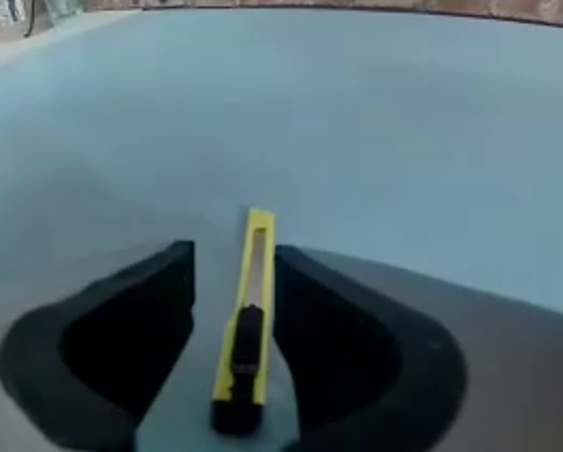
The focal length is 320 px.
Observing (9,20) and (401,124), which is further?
(9,20)

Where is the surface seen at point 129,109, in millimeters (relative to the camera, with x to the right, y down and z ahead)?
(-142, -101, 267)

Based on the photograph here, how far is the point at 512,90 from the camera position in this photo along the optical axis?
0.24 meters

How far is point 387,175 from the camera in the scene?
0.19 metres

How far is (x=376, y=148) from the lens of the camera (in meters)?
0.21

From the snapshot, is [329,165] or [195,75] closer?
[329,165]

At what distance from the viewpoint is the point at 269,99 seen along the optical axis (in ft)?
0.88

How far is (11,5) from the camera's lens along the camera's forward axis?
18.82 inches

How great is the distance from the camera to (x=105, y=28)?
0.52m

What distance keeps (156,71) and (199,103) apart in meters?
0.12

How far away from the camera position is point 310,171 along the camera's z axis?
7.88 inches

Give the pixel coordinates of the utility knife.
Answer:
[242,331]

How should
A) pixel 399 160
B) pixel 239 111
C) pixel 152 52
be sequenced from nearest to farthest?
pixel 399 160 → pixel 239 111 → pixel 152 52

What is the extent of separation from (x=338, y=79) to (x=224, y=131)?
0.12m

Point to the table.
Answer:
(459, 131)

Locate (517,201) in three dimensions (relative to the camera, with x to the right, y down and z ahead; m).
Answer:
(0.129, -0.004, 0.167)

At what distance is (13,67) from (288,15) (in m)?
0.49

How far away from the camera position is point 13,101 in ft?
0.97

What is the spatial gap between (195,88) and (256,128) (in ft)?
0.34
